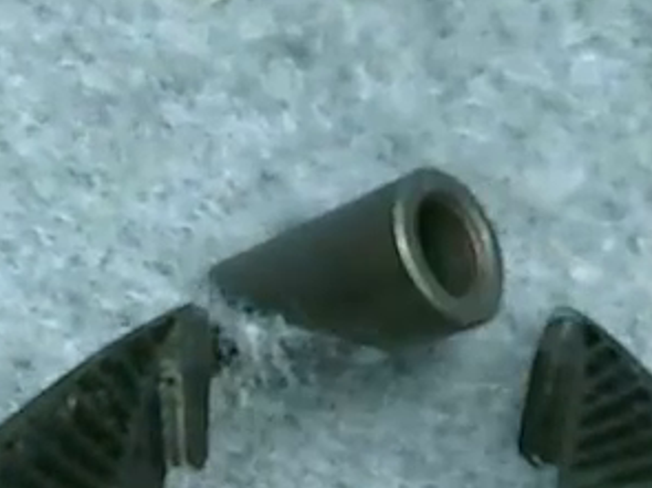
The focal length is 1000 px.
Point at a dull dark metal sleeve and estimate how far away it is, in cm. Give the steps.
Location: (350, 263)
Edge pixels: (332, 210), (394, 344)
Size in the image = √((394 − 332)² + (344 − 210)²) = 148 px
Actual size ≈ 1.7 cm
Depth = focal length × actual size ÷ size in the image = 1000 × 1.7 ÷ 148 = 11.5 cm
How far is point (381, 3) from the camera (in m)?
0.12
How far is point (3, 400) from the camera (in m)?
0.14
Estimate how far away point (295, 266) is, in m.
0.12
